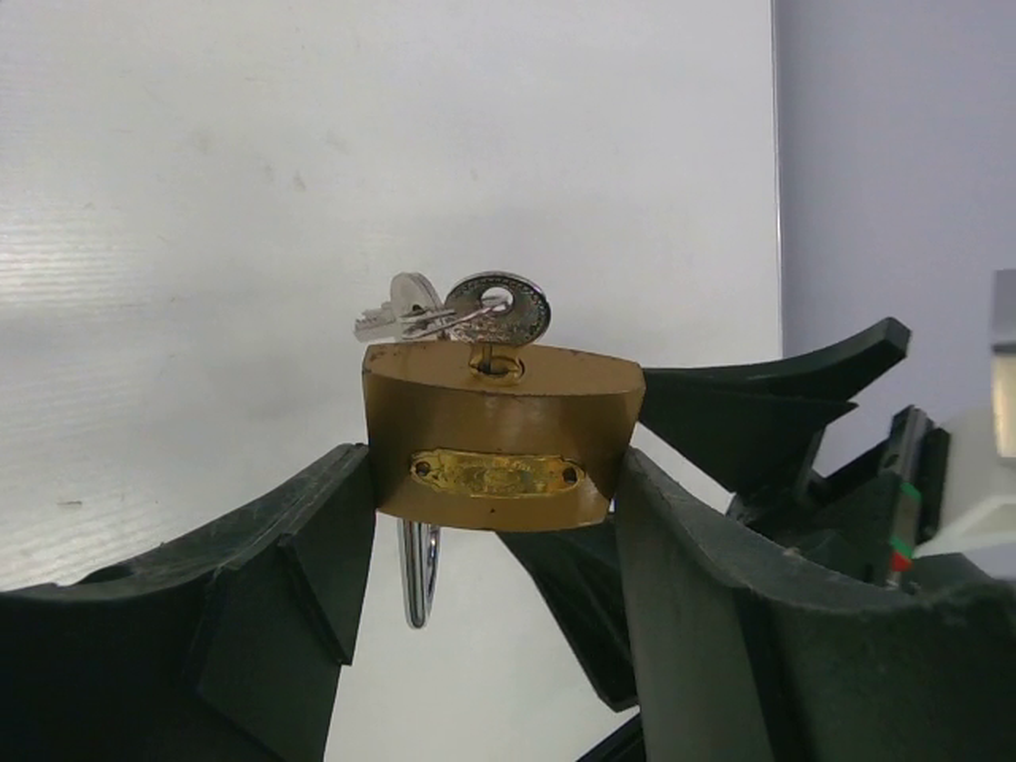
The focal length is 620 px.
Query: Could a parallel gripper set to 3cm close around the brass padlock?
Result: no
